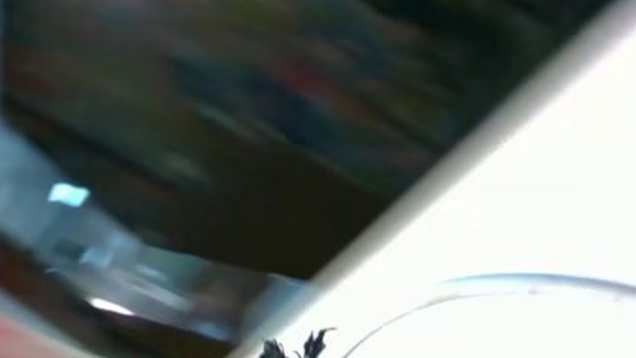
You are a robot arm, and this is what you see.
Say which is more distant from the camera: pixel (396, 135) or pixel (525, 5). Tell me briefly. Comparing pixel (396, 135) with pixel (525, 5), the object at greater depth is pixel (396, 135).
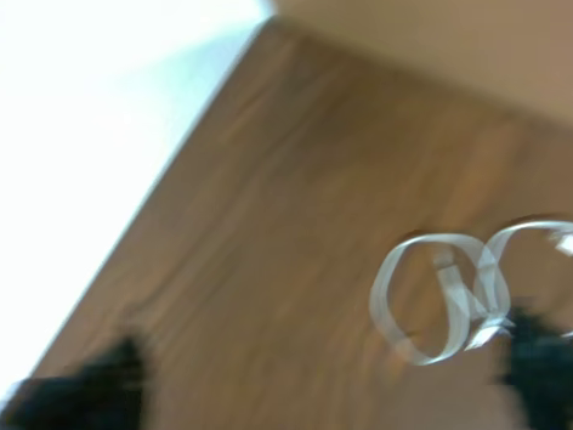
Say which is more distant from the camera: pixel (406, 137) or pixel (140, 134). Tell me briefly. Comparing pixel (406, 137) with pixel (140, 134), the object at greater depth is pixel (140, 134).
